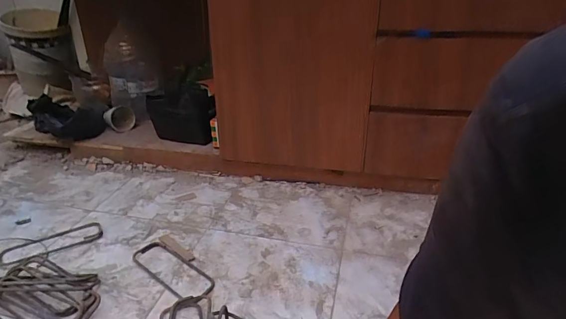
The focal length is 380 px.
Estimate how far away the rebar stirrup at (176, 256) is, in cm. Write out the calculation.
Opposite edges: (140, 248), (205, 295)
Real span ≈ 20.6 cm
Span in the image = sqrt((205 - 140)^2 + (295 - 248)^2) = 80 px
Depth = focal length * real span / span in the image = 380 * 20.6 / 80 = 97.9 cm
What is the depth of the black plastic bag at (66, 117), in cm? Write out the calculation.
Opposite edges: (28, 110), (107, 125)
Real span ≈ 30.0 cm
Span in the image = sqrt((107 - 28)^2 + (125 - 110)^2) = 80 px
Depth = focal length * real span / span in the image = 380 * 30.0 / 80 = 142.5 cm
